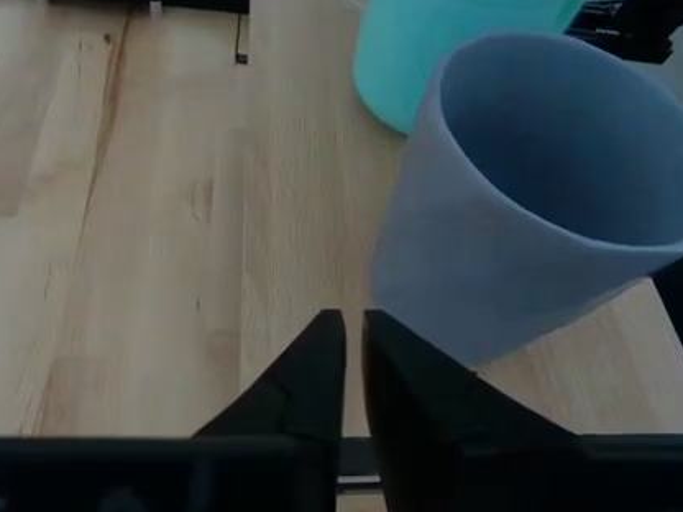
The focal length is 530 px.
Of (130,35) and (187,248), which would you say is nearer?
(187,248)

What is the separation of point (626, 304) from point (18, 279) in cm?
36.2

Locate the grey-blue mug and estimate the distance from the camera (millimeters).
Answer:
(544,194), 202 millimeters

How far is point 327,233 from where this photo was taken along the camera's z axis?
24.3cm

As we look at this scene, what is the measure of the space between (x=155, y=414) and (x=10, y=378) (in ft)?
0.296

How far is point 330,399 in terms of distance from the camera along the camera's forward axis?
69 millimetres

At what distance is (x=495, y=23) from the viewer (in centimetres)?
21.0

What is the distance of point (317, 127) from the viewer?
0.279 m

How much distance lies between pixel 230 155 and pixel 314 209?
222 mm

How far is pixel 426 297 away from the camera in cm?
18.8

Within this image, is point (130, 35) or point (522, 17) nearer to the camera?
point (522, 17)

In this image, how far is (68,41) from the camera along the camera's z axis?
47.4 cm

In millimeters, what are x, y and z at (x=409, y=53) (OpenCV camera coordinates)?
(30, -90, 237)

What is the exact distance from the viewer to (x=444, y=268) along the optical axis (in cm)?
17.0

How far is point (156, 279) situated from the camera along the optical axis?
36.8cm

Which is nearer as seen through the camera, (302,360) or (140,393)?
(302,360)

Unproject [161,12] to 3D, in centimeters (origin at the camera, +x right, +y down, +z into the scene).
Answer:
(-18.4, -24.9, 52.7)

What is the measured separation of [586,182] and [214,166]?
0.315m
